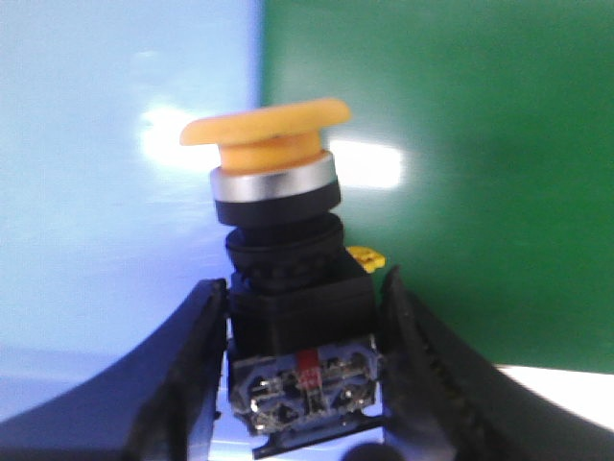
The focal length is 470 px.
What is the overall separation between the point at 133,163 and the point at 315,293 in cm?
15.8

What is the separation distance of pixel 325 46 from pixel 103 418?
0.16 m

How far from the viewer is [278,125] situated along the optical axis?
0.11 metres

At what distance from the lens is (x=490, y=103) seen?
0.20 meters

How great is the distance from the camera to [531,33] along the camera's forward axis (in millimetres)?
190

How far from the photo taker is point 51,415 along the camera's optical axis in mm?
66

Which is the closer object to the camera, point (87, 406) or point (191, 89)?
point (87, 406)

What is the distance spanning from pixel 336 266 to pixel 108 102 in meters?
0.17

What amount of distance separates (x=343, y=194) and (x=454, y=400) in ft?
0.42

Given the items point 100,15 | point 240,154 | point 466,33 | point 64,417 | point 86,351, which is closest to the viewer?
point 64,417

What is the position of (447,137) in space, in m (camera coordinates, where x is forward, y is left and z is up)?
(0.196, -0.058, 0.030)

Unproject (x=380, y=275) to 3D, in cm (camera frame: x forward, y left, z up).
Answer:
(20.2, -3.1, -2.8)

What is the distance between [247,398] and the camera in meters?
0.11

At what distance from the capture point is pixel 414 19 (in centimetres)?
18.6

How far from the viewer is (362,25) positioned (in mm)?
187

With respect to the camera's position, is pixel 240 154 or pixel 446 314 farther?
pixel 446 314

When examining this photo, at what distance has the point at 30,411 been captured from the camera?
0.224ft

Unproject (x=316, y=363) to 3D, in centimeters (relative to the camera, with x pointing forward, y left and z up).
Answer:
(10.9, -0.2, -3.6)

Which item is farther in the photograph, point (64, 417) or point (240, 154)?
point (240, 154)

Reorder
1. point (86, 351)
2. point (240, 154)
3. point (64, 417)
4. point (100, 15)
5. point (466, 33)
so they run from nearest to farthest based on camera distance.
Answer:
point (64, 417)
point (240, 154)
point (466, 33)
point (100, 15)
point (86, 351)

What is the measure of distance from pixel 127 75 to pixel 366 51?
0.12 meters

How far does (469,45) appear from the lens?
7.48 inches

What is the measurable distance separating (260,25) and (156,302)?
14.6 cm
